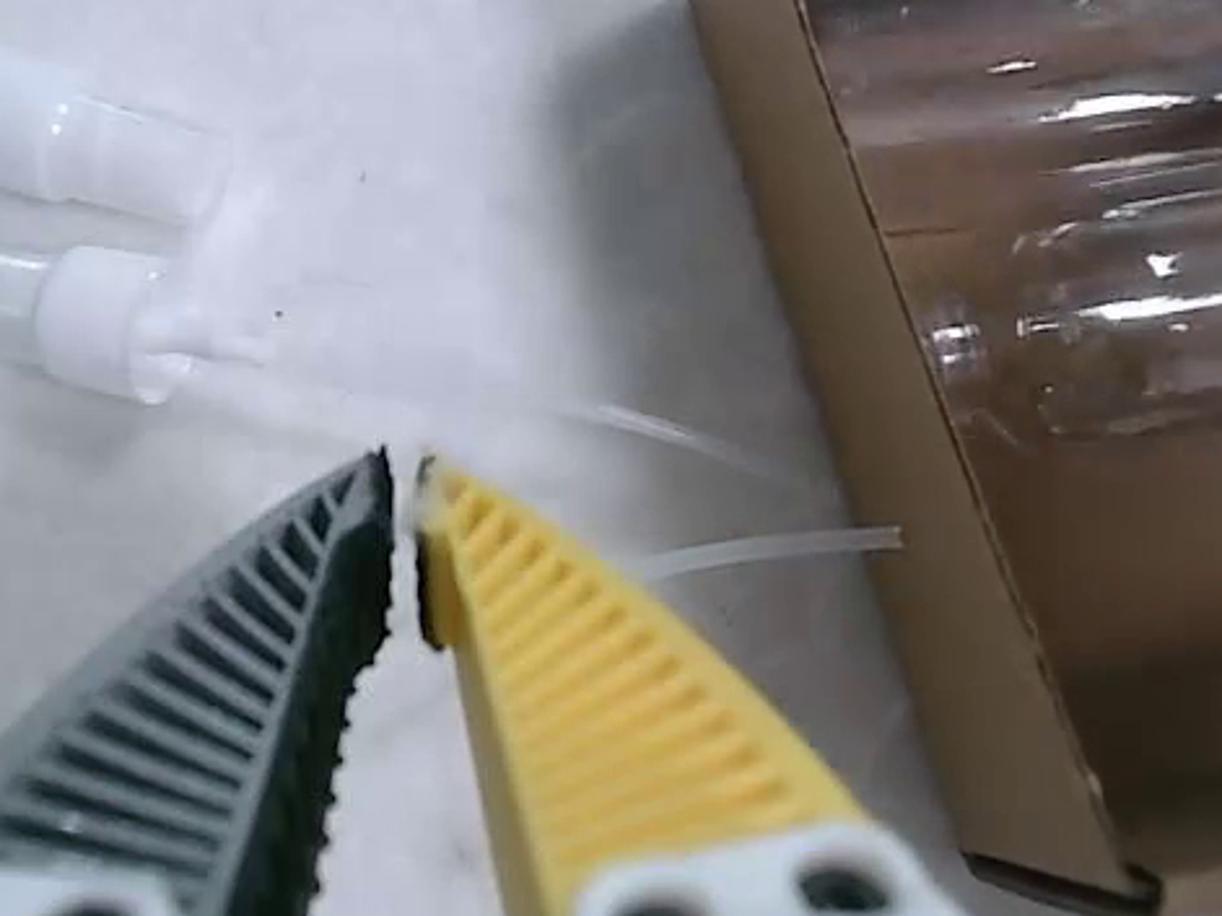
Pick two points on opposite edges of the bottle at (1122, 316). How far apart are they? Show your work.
Physical span ≈ 4.1 cm
Opposite edges: (1108, 208), (1138, 432)
Span in pixels = √((1138 - 1108)² + (432 - 208)²) = 226 px
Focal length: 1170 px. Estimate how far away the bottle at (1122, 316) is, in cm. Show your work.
Depth = focal length · physical span / span in pixels = 1170 · 4.1 / 226 = 21.2 cm
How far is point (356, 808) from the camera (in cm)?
19.8
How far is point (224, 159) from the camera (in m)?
0.249
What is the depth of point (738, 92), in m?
0.230
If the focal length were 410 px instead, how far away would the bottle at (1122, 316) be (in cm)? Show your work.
Depth = focal length · physical span / span in pixels = 410 · 4.1 / 226 = 7.4 cm
